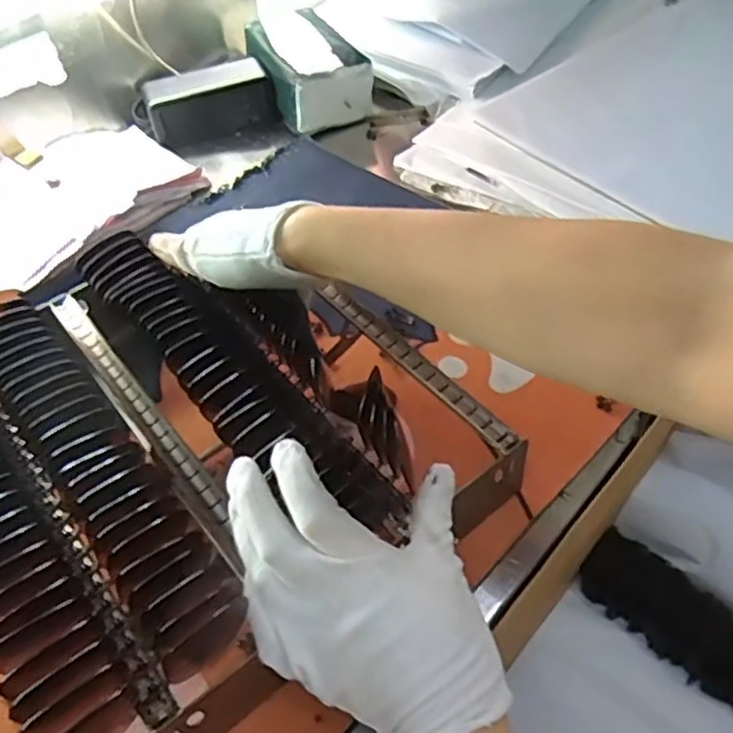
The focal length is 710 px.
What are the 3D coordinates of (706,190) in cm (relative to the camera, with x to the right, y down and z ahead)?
(32.0, -16.6, 66.6)

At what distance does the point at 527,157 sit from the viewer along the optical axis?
26.79 inches

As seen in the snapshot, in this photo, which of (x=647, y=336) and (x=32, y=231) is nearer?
(x=647, y=336)

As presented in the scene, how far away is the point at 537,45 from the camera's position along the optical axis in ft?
2.661

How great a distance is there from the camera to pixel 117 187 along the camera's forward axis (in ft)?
2.143

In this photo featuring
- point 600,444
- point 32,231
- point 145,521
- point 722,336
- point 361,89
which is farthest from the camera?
point 361,89

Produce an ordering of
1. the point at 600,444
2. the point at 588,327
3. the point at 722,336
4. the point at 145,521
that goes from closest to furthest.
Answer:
the point at 722,336, the point at 588,327, the point at 145,521, the point at 600,444

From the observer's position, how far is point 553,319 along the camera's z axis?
0.324 meters

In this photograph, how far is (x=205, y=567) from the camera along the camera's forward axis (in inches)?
13.82

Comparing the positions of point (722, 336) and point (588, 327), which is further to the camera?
point (588, 327)

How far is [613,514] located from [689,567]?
5.9 cm

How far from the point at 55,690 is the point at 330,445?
0.170m

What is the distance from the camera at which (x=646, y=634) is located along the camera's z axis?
481 mm

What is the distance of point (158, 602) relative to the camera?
333 mm

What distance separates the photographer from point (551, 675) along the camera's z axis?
45.8 cm

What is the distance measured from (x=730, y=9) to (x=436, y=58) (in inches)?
14.09

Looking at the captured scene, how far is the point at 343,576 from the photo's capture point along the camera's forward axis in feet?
1.045

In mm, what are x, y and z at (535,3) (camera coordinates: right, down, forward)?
(204, -439, 853)

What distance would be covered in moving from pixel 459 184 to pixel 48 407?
426 mm

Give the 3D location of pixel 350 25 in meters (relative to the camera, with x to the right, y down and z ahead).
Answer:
(-0.020, -0.422, 0.873)

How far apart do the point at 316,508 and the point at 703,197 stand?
527mm

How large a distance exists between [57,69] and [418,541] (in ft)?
1.921

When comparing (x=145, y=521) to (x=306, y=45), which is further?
(x=306, y=45)
